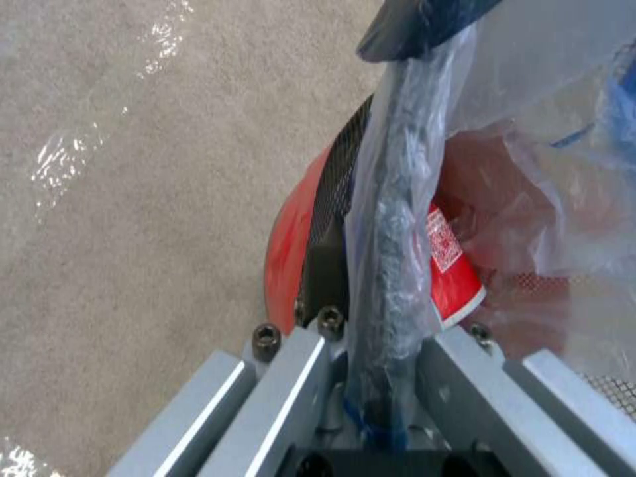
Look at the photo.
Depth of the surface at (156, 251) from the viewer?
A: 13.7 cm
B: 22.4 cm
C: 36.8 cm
C

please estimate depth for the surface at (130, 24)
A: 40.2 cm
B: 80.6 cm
A

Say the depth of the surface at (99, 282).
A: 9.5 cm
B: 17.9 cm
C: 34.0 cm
C

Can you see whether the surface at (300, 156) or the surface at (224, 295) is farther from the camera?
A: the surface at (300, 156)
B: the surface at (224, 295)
A

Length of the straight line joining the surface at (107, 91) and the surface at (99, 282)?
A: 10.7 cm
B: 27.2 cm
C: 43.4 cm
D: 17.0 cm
D

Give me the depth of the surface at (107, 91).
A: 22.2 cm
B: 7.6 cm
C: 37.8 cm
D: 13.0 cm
C

